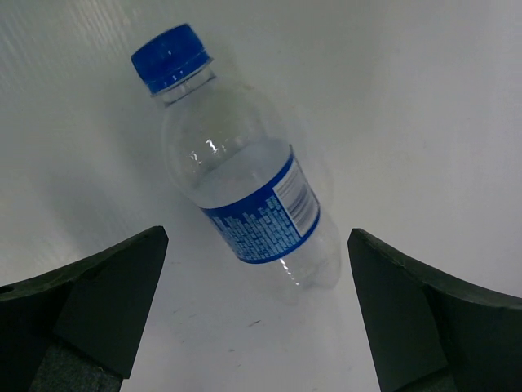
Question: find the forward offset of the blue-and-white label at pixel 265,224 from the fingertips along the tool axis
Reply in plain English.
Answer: Depth-wise, along the approach, the blue-and-white label at pixel 265,224 lies in front of the fingers by 0.6 cm.

